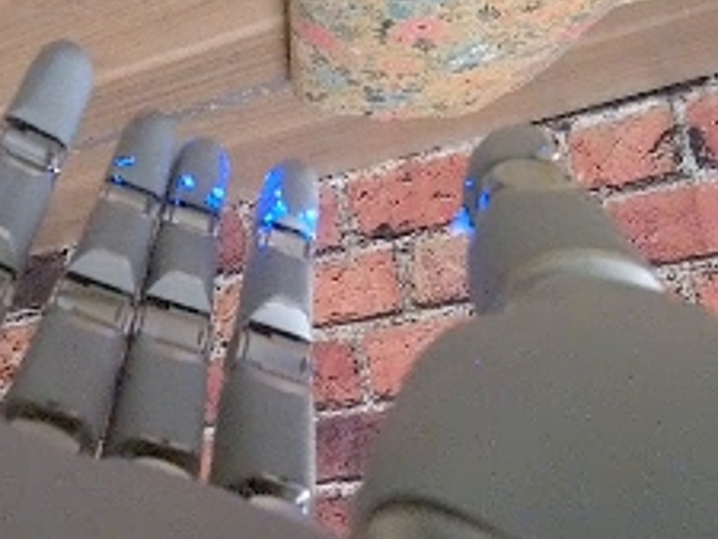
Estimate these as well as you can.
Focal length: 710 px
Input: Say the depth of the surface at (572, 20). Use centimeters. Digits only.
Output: 33.3
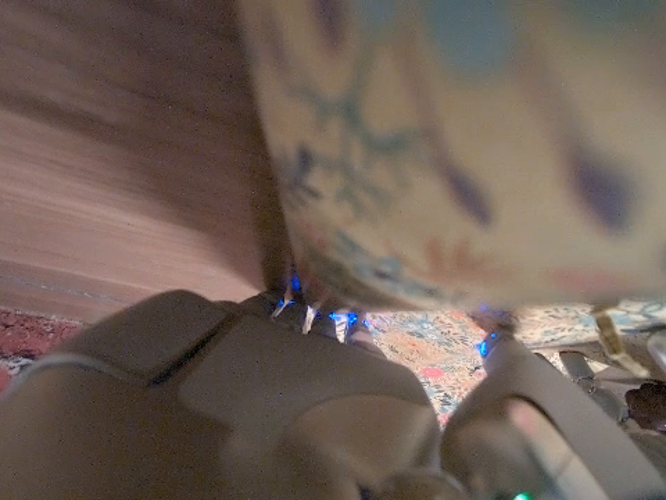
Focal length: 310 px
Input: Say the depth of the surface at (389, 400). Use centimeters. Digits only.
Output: 6.4
